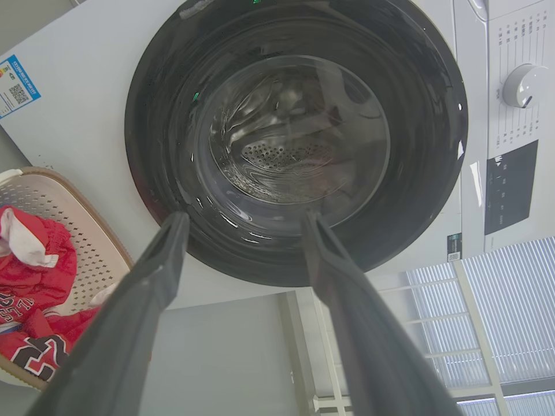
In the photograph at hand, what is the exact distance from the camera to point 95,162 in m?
0.471

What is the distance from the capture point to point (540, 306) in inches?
64.41

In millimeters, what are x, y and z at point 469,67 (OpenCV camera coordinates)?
(256, -187, 382)

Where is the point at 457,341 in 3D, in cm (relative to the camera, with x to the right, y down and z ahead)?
(112.9, 84.3, 185.9)

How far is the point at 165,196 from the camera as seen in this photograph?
0.461 m

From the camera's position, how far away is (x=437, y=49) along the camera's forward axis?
34.3 cm

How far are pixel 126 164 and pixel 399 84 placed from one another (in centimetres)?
44.0

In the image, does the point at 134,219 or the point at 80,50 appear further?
the point at 134,219

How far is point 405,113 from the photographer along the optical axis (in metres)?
0.394

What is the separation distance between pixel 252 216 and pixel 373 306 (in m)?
0.488

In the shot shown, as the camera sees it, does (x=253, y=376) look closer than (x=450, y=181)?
No

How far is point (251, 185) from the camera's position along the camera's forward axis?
1.748 feet

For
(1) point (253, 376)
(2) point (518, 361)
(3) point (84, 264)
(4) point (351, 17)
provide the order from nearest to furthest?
1. (4) point (351, 17)
2. (3) point (84, 264)
3. (1) point (253, 376)
4. (2) point (518, 361)

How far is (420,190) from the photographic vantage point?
44.2 centimetres

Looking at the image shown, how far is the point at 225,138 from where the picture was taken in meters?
0.480

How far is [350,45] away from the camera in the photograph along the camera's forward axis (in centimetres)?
35.2

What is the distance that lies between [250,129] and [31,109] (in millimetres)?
363

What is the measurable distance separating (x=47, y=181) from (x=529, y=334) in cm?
231.6

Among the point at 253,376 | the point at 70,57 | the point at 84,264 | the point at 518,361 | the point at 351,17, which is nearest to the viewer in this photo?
the point at 351,17

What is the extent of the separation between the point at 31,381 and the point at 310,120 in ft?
1.675

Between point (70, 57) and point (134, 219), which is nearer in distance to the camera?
point (70, 57)

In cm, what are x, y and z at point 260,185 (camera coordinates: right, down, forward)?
(-3.4, -4.3, 53.1)

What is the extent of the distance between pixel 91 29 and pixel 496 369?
240.2cm
